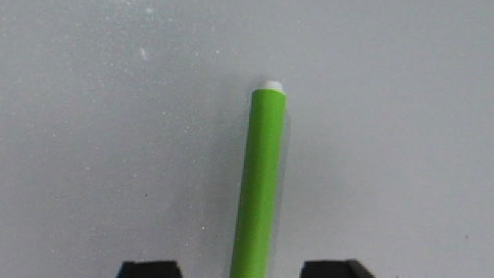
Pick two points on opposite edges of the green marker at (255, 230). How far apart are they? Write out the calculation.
Actual size ~ 1.6 cm
Opposite edges: (236, 228), (271, 233)
Apparent size = sqrt((271 - 236)**2 + (233 - 228)**2) = 35 px
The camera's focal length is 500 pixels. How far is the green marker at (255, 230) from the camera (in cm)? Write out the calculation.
Depth = focal length * actual size / apparent size = 500 * 1.6 / 35 = 22.9 cm
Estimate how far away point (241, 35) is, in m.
0.244
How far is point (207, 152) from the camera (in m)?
0.236
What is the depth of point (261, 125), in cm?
22.1
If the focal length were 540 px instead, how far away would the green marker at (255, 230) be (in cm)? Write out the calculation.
Depth = focal length * actual size / apparent size = 540 * 1.6 / 35 = 24.7 cm
